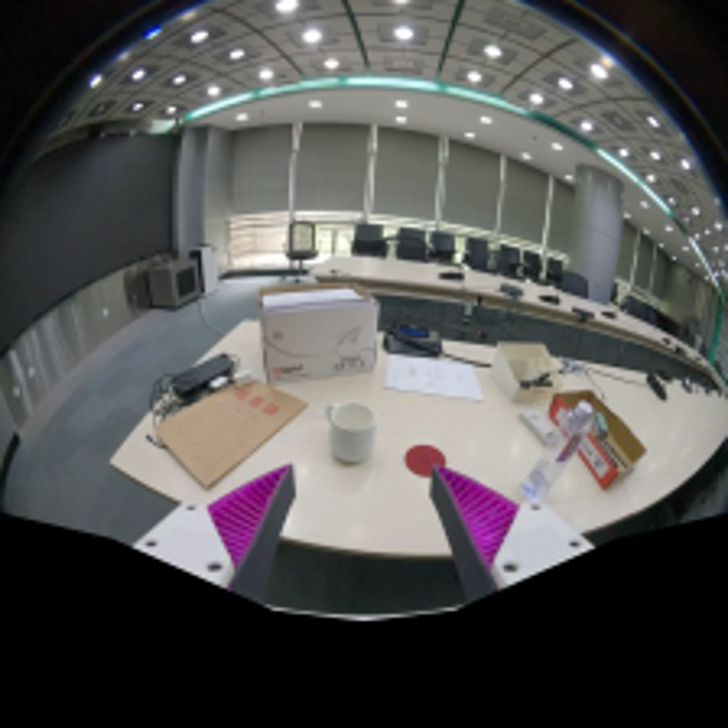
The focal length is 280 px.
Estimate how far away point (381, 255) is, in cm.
470.1
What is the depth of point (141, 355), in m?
2.280
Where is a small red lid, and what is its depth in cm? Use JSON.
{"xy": [424, 459], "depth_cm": 57.4}
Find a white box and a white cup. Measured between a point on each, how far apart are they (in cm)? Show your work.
White box: pixel (320, 333), depth ≈ 73.4 cm
White cup: pixel (352, 430), depth ≈ 50.6 cm
Offset across the image ≈ 22.2 cm
Depth offset = 73.4 - 50.6 = 22.8 cm
Straight-line distance = sqrt(offset across the image^2 + depth offset^2) = sqrt(22.2^2 + 22.8^2) = 31.8 cm
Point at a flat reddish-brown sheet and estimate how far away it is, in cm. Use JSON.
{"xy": [229, 427], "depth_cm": 60.1}
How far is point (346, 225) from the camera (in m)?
4.802
